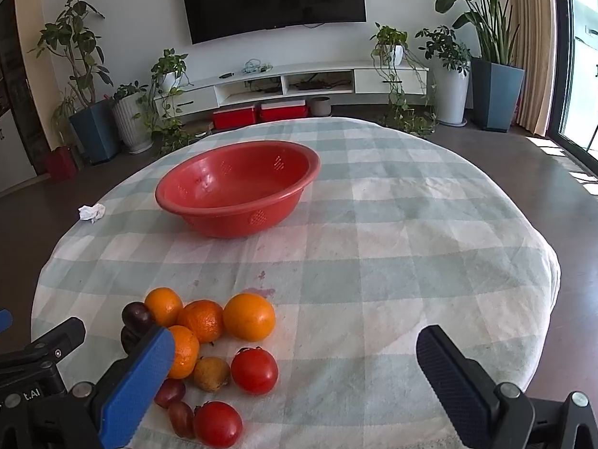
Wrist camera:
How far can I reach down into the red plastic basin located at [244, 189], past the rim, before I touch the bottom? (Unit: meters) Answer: 0.061
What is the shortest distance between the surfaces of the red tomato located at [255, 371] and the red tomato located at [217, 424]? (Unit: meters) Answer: 0.017
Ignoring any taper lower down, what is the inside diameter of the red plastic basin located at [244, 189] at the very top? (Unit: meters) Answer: 0.182
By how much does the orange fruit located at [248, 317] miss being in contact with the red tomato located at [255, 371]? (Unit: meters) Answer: 0.017
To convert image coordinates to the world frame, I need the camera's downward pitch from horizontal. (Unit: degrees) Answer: 36
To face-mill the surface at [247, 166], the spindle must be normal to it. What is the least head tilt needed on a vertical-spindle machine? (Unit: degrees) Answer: 62
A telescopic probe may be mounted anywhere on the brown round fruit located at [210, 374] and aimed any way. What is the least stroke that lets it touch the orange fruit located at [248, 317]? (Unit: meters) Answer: 0.023
